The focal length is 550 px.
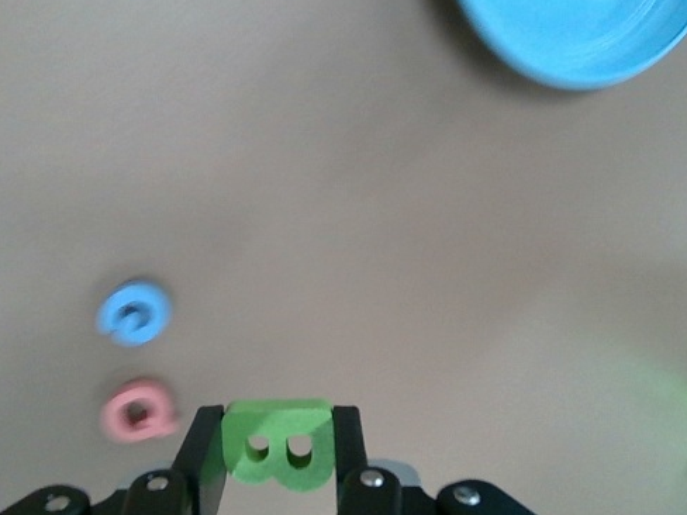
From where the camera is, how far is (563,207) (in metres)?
0.36

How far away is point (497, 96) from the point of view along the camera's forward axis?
1.060 feet

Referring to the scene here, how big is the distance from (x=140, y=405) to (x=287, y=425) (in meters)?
0.18

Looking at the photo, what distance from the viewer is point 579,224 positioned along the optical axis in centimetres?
37.2

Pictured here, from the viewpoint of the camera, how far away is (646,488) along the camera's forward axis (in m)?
0.48

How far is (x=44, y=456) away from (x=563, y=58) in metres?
0.37

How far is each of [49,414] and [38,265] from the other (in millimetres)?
83

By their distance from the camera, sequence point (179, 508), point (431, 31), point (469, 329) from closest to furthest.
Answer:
point (179, 508) < point (431, 31) < point (469, 329)

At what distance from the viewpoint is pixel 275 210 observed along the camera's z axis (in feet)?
0.97

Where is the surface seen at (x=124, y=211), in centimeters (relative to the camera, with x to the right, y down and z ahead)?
(-11.0, -2.3, 26.8)

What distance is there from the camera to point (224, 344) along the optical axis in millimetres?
307

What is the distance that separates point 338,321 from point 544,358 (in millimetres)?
163

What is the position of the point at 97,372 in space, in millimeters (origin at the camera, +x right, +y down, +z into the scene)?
(-131, 61, 285)

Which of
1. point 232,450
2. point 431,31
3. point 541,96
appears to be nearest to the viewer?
point 232,450

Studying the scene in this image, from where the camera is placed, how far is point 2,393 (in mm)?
271

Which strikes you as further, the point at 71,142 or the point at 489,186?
the point at 489,186

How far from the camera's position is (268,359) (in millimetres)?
319

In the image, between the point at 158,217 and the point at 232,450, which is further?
the point at 158,217

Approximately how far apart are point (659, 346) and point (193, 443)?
0.41 metres

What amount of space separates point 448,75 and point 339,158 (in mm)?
79

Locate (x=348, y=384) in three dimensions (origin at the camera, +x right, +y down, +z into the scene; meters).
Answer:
(0.003, 0.079, 0.343)

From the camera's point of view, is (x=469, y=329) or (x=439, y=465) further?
(x=439, y=465)

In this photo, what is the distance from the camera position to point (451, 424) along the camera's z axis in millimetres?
381
